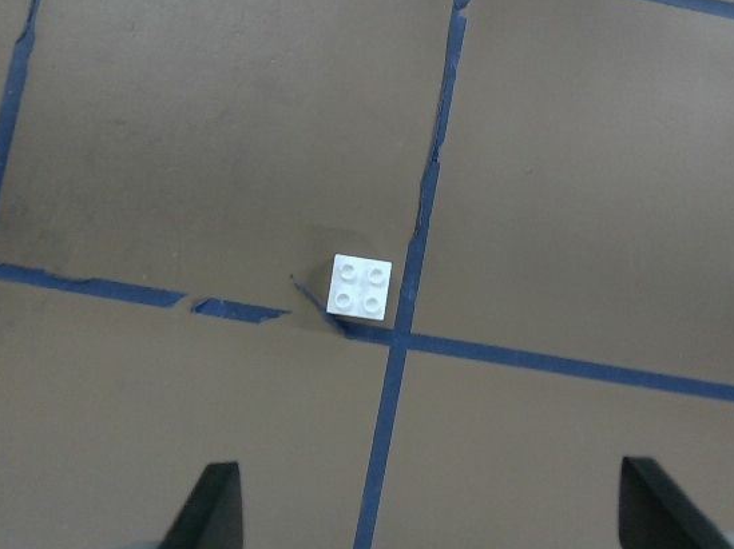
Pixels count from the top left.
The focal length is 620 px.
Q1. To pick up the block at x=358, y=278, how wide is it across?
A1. The real width of the block at x=358, y=278 is roughly 3.0 centimeters.

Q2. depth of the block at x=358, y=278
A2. The distance from the camera to the block at x=358, y=278 is 33.4 centimeters.

